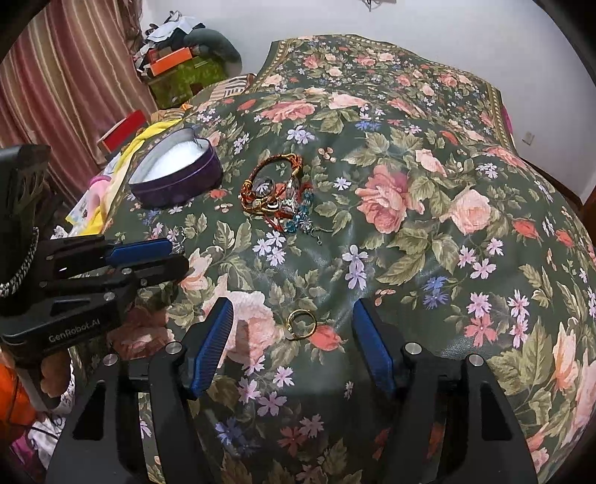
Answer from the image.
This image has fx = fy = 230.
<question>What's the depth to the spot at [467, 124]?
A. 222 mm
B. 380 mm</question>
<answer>B.</answer>
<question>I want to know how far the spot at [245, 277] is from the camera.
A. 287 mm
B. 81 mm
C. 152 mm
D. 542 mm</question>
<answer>C.</answer>
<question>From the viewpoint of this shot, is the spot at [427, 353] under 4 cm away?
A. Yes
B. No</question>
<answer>B.</answer>
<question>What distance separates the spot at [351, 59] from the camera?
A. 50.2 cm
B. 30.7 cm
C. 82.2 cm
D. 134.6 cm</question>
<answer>A.</answer>
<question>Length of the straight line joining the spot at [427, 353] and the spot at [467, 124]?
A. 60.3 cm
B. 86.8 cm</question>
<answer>A.</answer>
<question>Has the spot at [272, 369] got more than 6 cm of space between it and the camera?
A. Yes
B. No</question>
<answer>A.</answer>
